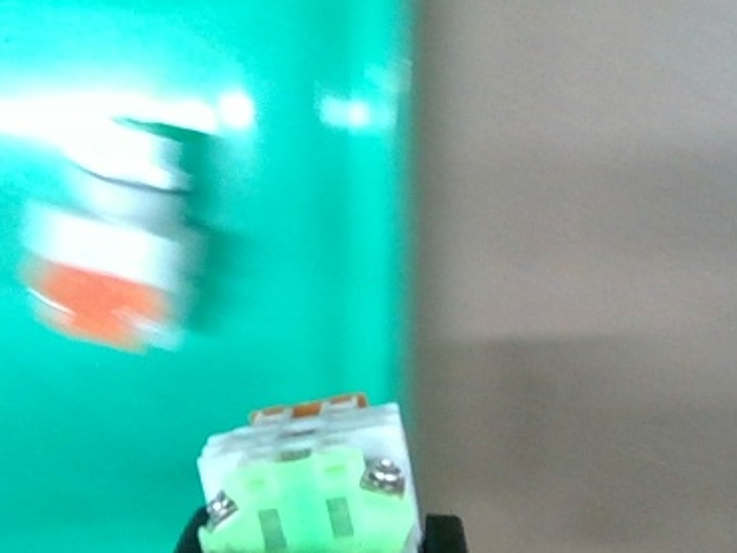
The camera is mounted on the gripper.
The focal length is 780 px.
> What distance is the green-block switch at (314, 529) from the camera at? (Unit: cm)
13.3cm.
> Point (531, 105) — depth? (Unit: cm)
22.5cm.
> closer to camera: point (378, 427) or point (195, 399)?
Point (378, 427).
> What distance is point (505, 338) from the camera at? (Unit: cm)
23.7cm.
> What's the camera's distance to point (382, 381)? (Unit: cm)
22.0cm.
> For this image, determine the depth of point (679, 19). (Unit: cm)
21.6cm.
